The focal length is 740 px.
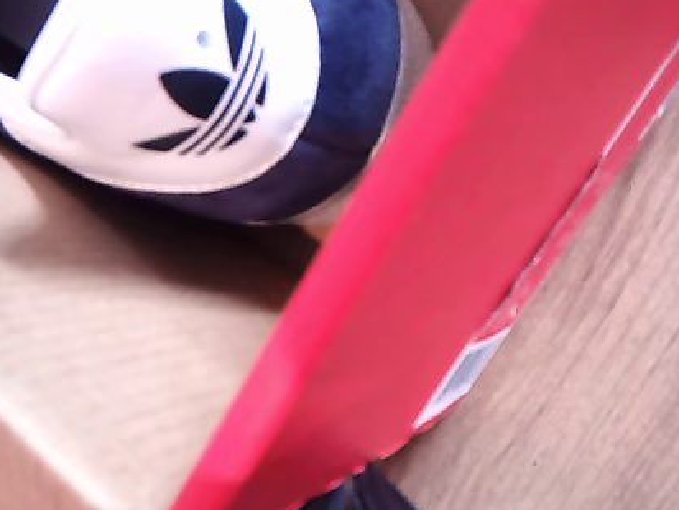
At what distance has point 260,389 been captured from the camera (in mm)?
76

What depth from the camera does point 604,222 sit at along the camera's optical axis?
0.17m

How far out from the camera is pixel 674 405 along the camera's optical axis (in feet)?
0.55

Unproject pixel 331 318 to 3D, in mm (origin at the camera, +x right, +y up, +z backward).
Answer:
(-1, -6, -73)

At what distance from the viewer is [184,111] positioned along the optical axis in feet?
0.34

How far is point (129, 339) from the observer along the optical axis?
0.11 metres

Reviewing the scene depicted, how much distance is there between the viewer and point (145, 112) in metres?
0.10

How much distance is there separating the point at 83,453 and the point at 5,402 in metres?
0.01

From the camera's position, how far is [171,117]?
0.10 m

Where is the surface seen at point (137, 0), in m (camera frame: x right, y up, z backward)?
(-0.025, 0.031, -0.096)

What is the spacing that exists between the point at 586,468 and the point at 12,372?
0.441 feet

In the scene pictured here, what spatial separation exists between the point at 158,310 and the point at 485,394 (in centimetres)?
9.6

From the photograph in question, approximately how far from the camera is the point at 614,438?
17.2 cm

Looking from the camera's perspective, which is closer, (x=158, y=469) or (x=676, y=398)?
(x=158, y=469)

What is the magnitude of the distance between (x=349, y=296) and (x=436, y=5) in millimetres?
141

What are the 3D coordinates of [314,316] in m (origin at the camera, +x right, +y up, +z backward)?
(-0.002, -0.006, -0.074)

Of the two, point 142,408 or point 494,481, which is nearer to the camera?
point 142,408

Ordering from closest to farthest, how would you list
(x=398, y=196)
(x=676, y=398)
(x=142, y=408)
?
(x=398, y=196) < (x=142, y=408) < (x=676, y=398)

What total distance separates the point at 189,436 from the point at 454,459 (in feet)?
0.36

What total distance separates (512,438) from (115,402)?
116 mm

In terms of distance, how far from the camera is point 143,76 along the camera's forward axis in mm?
100

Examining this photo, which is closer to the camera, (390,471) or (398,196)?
(398,196)

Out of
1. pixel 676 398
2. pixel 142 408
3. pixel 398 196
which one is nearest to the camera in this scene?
pixel 398 196
